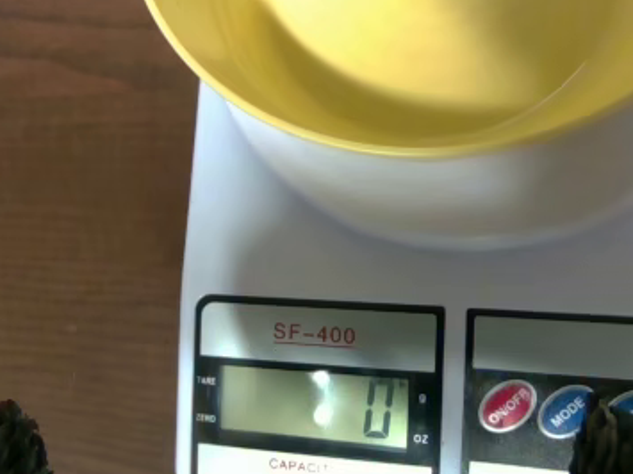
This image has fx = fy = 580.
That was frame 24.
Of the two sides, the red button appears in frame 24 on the right.
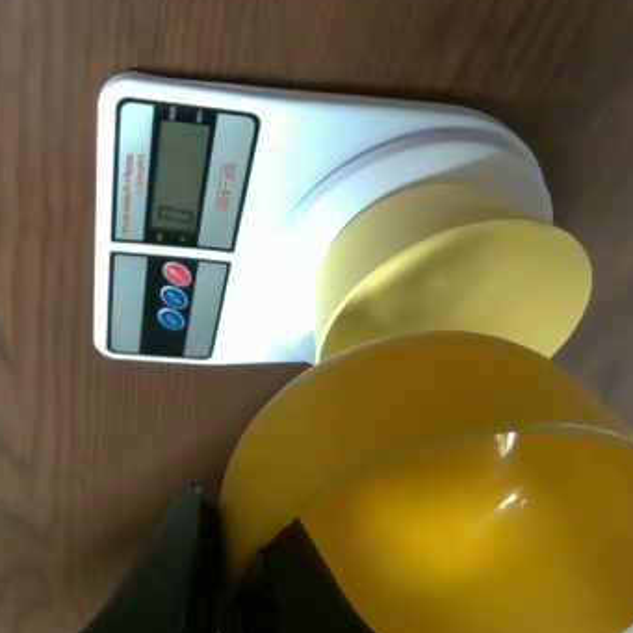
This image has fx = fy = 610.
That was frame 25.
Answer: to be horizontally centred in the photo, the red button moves right.
